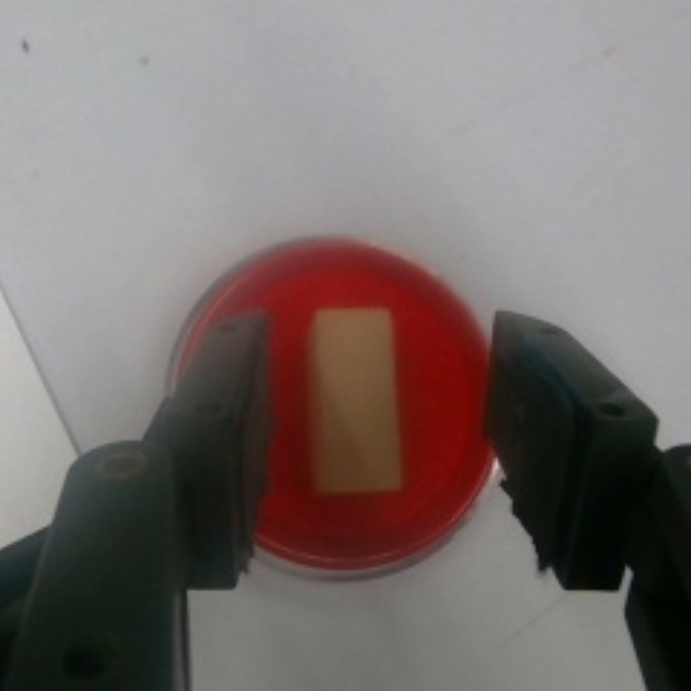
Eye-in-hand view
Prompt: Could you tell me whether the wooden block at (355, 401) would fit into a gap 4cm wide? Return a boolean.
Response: true

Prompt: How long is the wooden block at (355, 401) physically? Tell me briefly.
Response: 3.5cm end to end.

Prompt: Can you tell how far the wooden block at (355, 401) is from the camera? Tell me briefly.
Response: Maybe 11.9cm.

